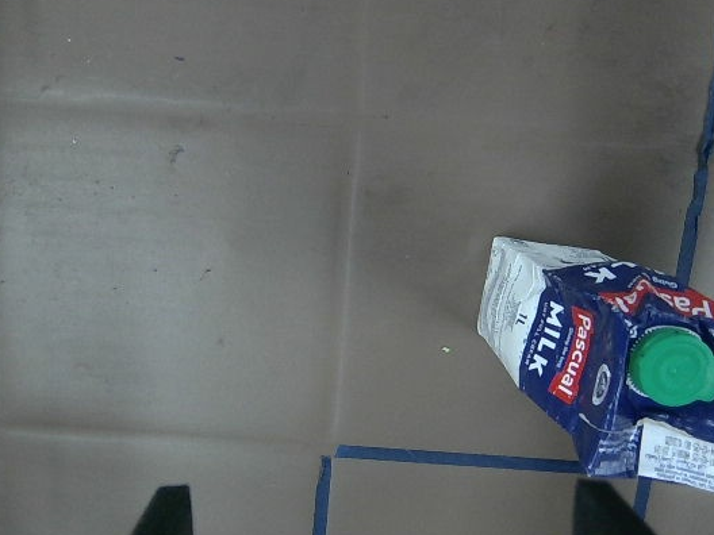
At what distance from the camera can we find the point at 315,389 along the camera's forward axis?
1.471 ft

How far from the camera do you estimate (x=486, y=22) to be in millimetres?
406

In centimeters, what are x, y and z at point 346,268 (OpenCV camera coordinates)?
(-0.7, 0.0, 43.3)

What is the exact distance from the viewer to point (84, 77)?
0.404 metres

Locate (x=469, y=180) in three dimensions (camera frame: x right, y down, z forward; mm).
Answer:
(75, -58, 424)

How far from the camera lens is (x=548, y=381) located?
0.310 meters

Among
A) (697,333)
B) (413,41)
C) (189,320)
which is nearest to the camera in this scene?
(697,333)

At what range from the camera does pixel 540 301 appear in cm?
32.8

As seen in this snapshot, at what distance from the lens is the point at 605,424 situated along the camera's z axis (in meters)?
0.255

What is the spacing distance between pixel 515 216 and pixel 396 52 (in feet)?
0.442

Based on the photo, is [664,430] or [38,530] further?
[38,530]

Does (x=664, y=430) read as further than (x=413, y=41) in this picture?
No

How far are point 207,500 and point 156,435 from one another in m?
0.063

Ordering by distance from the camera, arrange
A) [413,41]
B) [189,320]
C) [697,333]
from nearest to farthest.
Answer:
[697,333]
[413,41]
[189,320]

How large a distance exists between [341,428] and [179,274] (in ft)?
0.525

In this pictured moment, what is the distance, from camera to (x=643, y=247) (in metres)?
0.436

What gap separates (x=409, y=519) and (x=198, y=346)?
203 mm

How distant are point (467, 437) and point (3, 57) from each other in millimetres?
409

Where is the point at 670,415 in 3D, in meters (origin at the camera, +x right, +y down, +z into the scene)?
(0.130, 0.062, 0.265)

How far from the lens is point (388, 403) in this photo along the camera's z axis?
0.452 m

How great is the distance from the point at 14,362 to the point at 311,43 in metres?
0.304

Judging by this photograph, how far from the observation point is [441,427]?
456 millimetres
